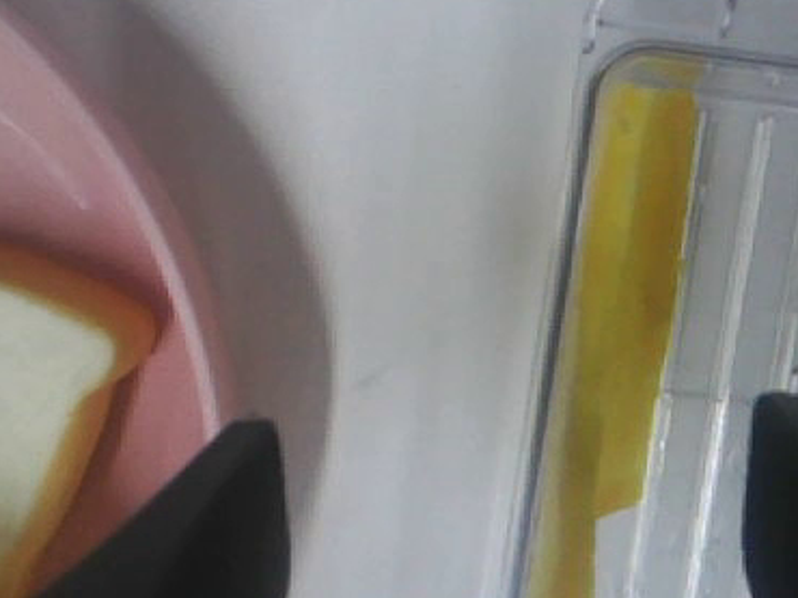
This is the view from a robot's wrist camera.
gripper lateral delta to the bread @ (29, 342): Left 0.077 m
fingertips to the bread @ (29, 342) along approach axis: 0.062 m
